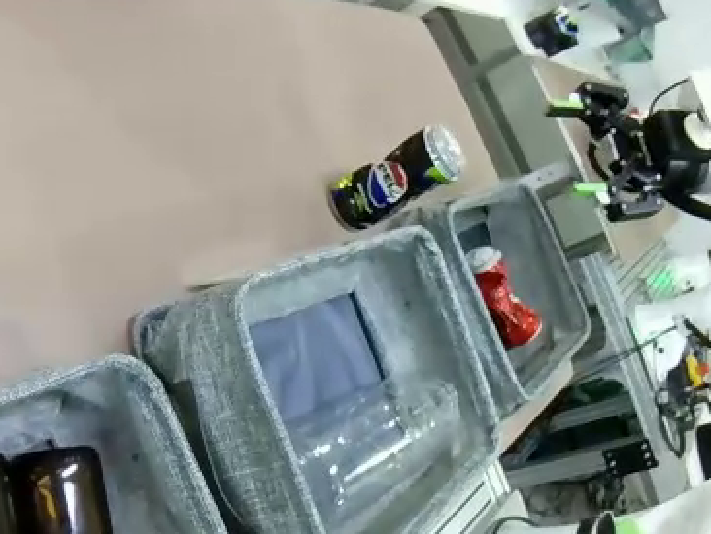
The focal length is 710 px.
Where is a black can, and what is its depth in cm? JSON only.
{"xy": [426, 160], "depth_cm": 61.2}
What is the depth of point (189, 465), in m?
0.391
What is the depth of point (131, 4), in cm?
57.0
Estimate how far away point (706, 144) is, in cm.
58.6
